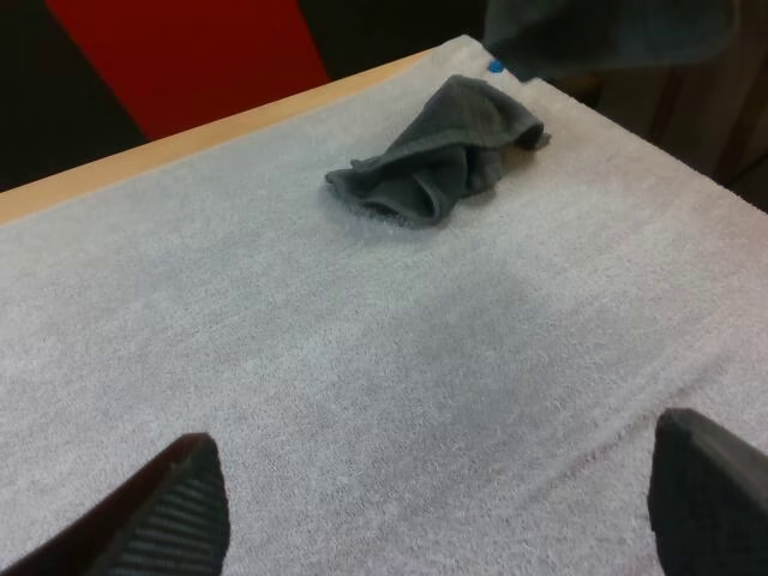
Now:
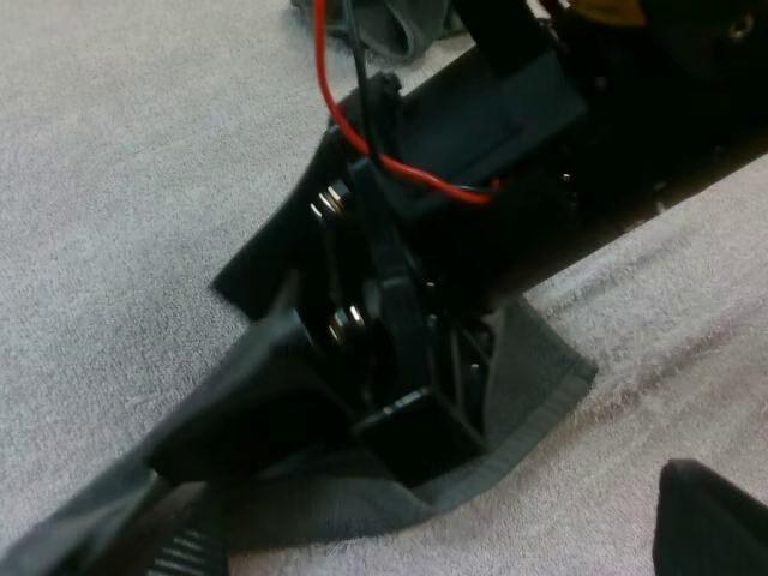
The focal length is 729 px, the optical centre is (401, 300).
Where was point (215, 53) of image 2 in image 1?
[261, 233]
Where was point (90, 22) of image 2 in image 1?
[149, 216]
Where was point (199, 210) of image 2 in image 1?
[254, 381]
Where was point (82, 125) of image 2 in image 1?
[145, 312]
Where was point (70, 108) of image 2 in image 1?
[134, 297]
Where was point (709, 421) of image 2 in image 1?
out of view
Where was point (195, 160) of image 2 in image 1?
[247, 334]
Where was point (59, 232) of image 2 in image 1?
[128, 415]
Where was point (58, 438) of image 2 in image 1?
out of view
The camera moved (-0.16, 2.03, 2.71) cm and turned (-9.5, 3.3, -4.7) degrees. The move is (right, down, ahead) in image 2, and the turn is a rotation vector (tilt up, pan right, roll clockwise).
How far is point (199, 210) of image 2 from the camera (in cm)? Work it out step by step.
Match in image 1: (254, 381)
Lens distortion: small
With the camera's turn undone = (254, 381) rotated by (9.5, -3.3, 4.7) degrees = (209, 246)
Disparity in y = 246 - 210 = 36 px
Pixels from centre = 246 - 300 = -54 px
Depth = (focal length · move down - pixels from centre · move ahead) / disparity = (729 · 2.03 - (-54) · 2.71) / 36 = (1479.87 - (-146.34)) / 36 = 1626.21 / 36 = 45.2 cm
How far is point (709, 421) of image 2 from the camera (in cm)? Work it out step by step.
Match in image 1: out of view, so can't triangulate
Depth ≈ 44.3 cm
